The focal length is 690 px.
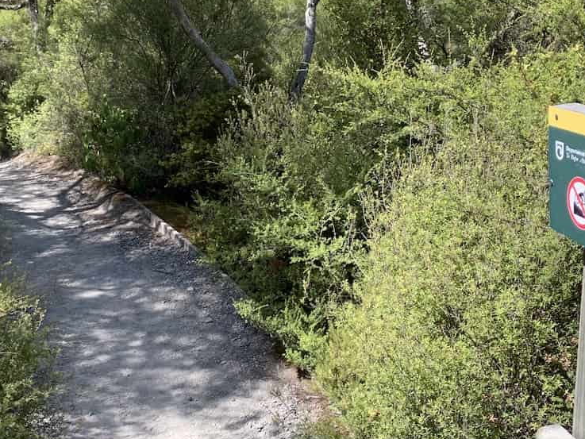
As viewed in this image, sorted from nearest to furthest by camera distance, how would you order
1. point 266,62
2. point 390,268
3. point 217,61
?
point 390,268, point 217,61, point 266,62

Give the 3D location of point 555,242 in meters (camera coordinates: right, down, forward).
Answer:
(1.36, 0.12, 3.64)

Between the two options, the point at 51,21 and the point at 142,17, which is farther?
the point at 51,21

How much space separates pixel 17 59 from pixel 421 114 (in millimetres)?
16331

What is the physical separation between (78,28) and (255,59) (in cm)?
317

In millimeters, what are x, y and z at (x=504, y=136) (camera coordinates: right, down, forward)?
(1505, -595, 4970)

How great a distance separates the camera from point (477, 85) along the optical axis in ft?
21.3

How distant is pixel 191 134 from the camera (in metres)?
10.1

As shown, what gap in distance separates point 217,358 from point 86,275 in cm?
257

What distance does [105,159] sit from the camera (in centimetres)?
1134

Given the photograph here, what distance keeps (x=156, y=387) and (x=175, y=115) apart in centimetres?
559

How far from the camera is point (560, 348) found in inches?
144

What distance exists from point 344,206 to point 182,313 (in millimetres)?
2193

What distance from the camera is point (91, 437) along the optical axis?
528 cm

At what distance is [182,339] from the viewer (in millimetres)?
6900

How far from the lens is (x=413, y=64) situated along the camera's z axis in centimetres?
852

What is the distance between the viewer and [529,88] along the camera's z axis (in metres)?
5.52

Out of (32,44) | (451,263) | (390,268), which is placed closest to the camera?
(451,263)

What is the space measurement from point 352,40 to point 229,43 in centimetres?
203

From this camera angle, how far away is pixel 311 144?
7257 mm

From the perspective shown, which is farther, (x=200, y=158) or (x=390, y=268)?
(x=200, y=158)

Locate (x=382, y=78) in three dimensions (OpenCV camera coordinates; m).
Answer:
(0.95, -1.49, 7.31)
